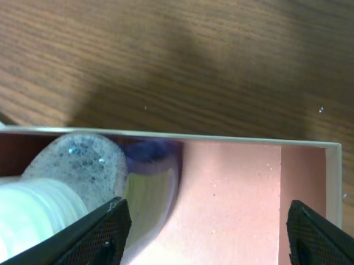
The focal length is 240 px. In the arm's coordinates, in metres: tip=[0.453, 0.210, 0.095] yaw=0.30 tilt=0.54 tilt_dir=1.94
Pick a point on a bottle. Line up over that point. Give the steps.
Bottle: at (74, 173)
Where the gripper would land: (210, 187)
Offset right in the image ≈ -0.060 m
Offset up in the image ≈ 0.016 m
Image right, in the arm's axes = (cos(yaw), sin(yaw)) = (cos(0.30), sin(0.30)) = (0.955, 0.296)
Image up, in the arm's axes = (-sin(yaw), cos(yaw)) = (-0.296, 0.955)
Move = offset right × image right + offset up × image up = -0.060 × (0.955, 0.296) + 0.016 × (-0.296, 0.955) = (-0.062, -0.002) m
Target = tip + move = (0.453, 0.210) + (-0.062, -0.002) = (0.391, 0.208) m
Distance to move = √((-0.062)² + (-0.002)²) = 0.062 m
Lined up before moving (within 0.02 m)? 0.062 ≥ 0.02, so no
